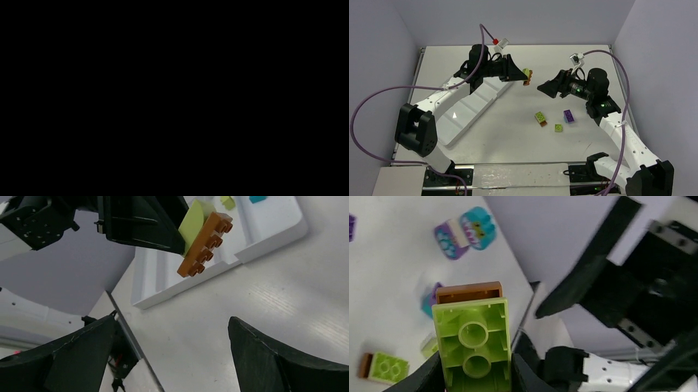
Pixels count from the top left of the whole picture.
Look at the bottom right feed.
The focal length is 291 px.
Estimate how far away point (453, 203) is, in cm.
54.9
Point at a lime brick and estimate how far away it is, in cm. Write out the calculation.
Position in the image: (472, 350)
Opposite edges: (439, 352), (510, 344)
Apparent span = sqrt((510 - 439)^2 + (352 - 344)^2) = 71 px
Real span ≈ 3.1 cm
Distance = focal length * real span / apparent span = 291 * 3.1 / 71 = 12.7 cm
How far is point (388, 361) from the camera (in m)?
0.350
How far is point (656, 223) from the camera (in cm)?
22.3
